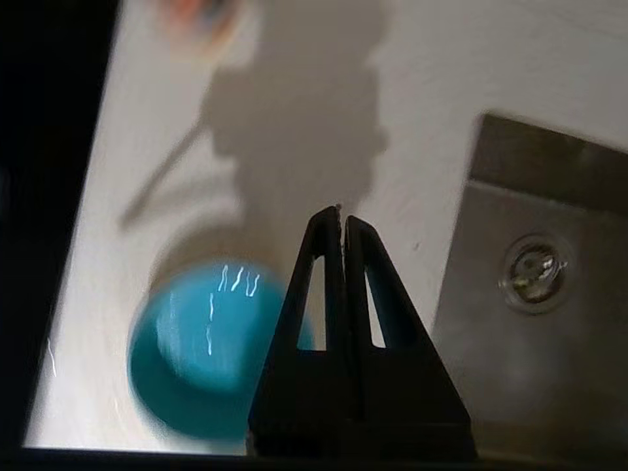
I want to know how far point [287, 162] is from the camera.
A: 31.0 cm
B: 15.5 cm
A: 31.0 cm
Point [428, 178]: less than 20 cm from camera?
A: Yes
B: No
B: No
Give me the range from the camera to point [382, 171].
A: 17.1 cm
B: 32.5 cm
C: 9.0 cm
B: 32.5 cm
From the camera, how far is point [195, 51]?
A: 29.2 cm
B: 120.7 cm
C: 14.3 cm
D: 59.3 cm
A: 29.2 cm
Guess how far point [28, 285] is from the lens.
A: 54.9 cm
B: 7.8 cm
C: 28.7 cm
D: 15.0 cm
C: 28.7 cm
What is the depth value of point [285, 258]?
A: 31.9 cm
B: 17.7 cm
A: 31.9 cm
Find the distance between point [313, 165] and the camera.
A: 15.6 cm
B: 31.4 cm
B: 31.4 cm
